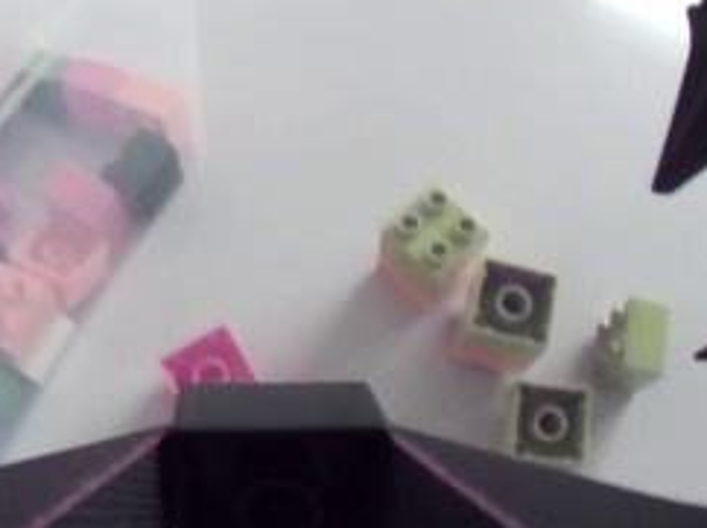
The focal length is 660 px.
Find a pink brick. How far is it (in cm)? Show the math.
Location: (205, 360)
Endpoints: (161, 362), (243, 353)
Span in the image = √((243 - 161)² + (362 - 353)²) = 82 px
True span ≈ 3.2 cm
Distance = focal length × true span / span in the image = 660 × 3.2 / 82 = 25.8 cm
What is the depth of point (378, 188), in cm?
30.8
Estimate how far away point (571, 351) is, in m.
0.266
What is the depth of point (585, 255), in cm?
28.5
